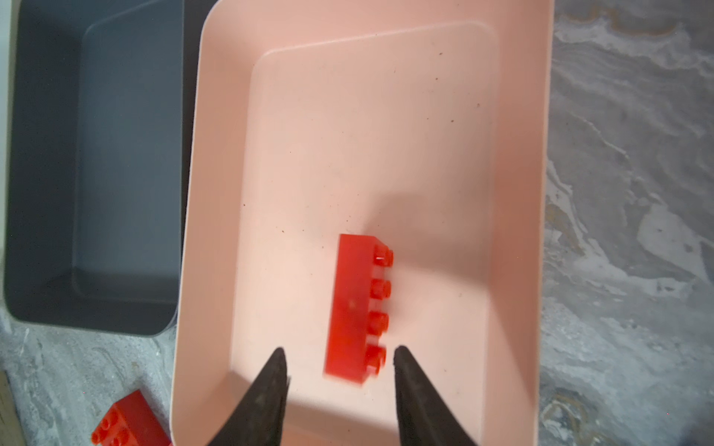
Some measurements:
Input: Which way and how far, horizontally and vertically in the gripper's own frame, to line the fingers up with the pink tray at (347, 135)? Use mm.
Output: To line the gripper up with the pink tray at (347, 135) in its own frame, it should move 8 mm to the right and 59 mm up.
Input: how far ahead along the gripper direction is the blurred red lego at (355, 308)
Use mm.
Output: The approach-axis offset between the TCP and the blurred red lego at (355, 308) is 26 mm.
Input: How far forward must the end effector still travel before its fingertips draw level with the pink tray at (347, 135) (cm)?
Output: Depth-wise, along the approach, the pink tray at (347, 135) lies in front of the fingers by 11.1 cm.
